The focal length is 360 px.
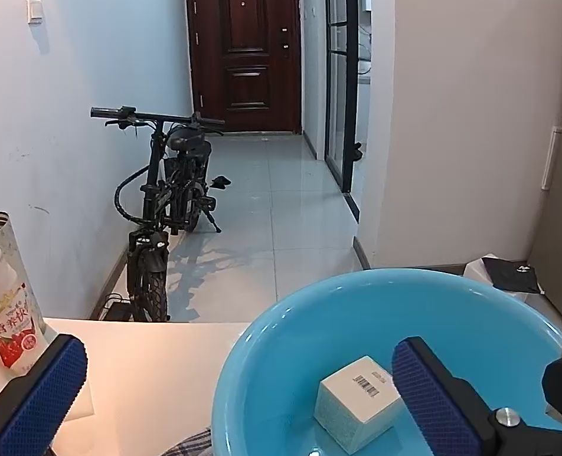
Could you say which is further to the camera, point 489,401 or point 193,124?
point 193,124

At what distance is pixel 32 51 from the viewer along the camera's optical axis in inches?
33.53

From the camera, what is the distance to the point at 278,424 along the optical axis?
0.903 feet

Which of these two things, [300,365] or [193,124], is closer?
[300,365]

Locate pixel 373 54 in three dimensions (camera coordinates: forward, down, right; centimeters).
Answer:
(140.2, -74.1, 41.7)

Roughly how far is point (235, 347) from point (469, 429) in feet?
0.666

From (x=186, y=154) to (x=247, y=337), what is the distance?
1499mm

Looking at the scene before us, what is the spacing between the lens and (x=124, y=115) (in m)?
1.058

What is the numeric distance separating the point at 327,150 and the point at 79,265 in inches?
90.07

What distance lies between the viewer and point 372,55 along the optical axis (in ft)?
4.643

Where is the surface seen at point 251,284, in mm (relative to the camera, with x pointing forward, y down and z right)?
(1667, 260, -136)

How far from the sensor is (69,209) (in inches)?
46.63

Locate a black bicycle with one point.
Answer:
(167, 192)

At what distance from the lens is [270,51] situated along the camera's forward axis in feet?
11.290

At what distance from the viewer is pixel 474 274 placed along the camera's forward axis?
1.471 meters

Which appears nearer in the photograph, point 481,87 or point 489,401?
point 489,401

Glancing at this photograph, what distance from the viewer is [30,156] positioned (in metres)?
0.919

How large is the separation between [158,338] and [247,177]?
2.485 meters

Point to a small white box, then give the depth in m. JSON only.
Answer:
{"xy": [357, 402], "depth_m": 0.270}
